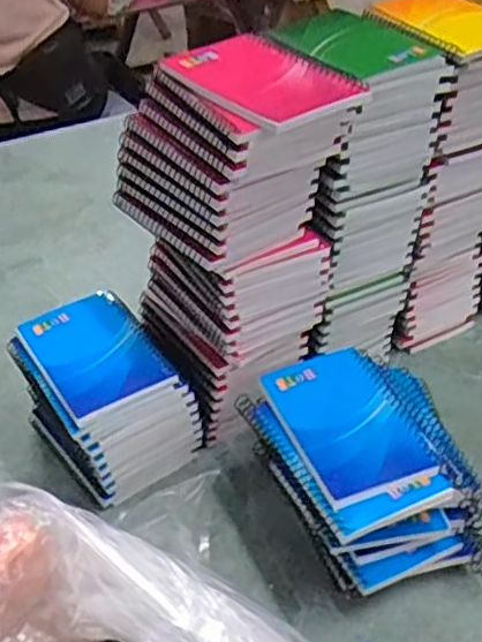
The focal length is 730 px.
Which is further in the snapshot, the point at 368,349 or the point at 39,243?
the point at 39,243

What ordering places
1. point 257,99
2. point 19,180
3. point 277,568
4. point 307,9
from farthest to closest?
point 307,9 → point 19,180 → point 277,568 → point 257,99

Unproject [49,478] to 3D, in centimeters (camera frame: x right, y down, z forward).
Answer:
(-15.6, 12.9, 59.9)

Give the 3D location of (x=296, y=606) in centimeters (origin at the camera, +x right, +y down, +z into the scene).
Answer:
(3.8, 19.4, 49.7)

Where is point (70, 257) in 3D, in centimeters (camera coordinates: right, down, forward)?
(-20.4, -7.6, 88.4)

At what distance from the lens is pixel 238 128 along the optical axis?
1.489ft

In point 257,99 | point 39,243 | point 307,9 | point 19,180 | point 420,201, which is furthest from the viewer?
point 307,9

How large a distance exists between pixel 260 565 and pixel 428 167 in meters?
0.329

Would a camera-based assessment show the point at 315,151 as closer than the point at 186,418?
Yes

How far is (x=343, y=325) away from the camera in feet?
2.050

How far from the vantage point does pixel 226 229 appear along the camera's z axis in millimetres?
493

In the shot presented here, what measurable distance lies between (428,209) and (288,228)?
148 millimetres

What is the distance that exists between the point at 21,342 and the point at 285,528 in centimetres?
25.6

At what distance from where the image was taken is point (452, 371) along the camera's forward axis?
0.679 metres

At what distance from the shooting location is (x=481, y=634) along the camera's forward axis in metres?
0.475

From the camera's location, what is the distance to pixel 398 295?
642 millimetres

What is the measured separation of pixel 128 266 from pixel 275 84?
0.406m

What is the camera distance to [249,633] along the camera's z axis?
40.1 cm

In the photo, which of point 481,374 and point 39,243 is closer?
point 481,374

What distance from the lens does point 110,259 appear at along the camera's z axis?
0.868 meters

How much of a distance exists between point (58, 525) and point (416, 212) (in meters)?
0.367

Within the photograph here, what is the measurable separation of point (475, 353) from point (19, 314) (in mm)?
477

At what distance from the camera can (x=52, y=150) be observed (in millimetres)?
1160
